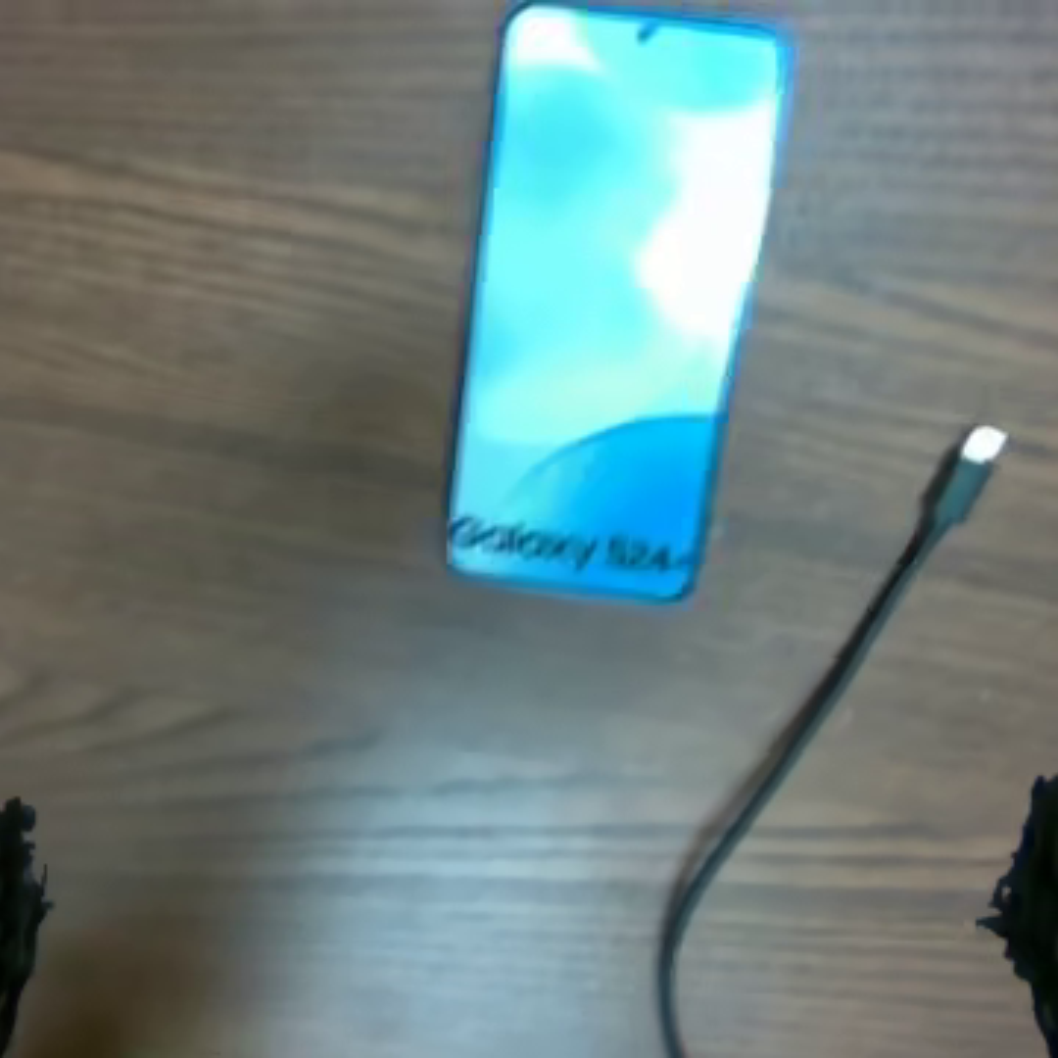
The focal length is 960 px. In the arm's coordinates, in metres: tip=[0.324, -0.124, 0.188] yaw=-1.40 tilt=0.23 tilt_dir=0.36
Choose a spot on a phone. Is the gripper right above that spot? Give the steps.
Phone: pixel (642, 98)
Where the gripper would land: (521, 500)
Gap right in the image ~ 0.030 m
Gap up in the image ~ 0.109 m
Image right, in the arm's axes = (cos(yaw), sin(yaw)) = (cos(-1.40), sin(-1.40)) = (0.170, -0.985)
Image up, in the arm's axes = (-sin(yaw), cos(yaw)) = (0.985, 0.170)
Move = gap right * image right + gap up * image up = 0.030 * (0.170, -0.985) + 0.109 * (0.985, 0.170) = (0.112, -0.011) m
New position = tip + move = (0.324, -0.124) + (0.112, -0.011) = (0.436, -0.135) m
Length of the move = sqrt(0.112**2 + (-0.011)**2) = 0.113 m
Lined up (within 0.02 m)? 0.113 >= 0.02, so no
